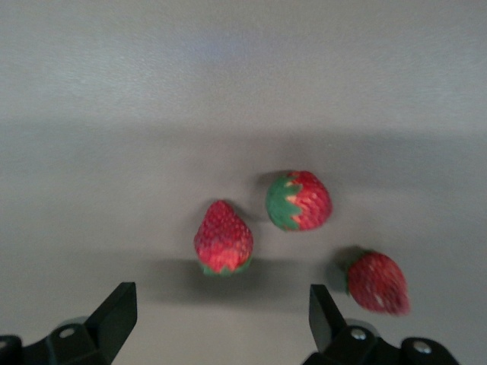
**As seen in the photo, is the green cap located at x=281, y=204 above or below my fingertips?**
above

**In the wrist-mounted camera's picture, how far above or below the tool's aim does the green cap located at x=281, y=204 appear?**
2.1 inches up

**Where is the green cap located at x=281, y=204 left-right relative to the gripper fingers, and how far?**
1.1 inches right

